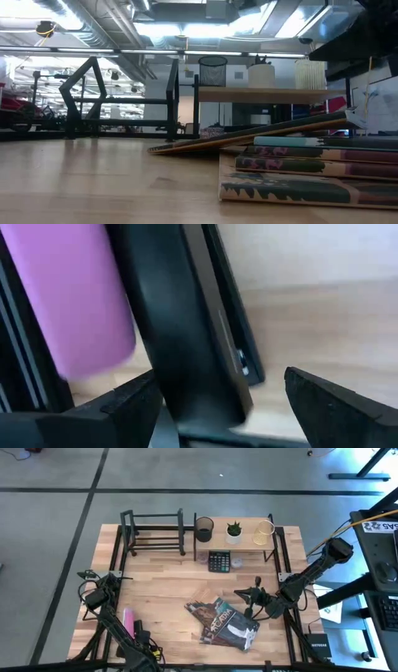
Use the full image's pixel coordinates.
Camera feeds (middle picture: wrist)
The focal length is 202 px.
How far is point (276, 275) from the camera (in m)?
0.107
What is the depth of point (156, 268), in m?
0.073
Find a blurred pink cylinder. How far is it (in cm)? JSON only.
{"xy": [74, 298], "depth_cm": 7.1}
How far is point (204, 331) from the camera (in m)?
0.074
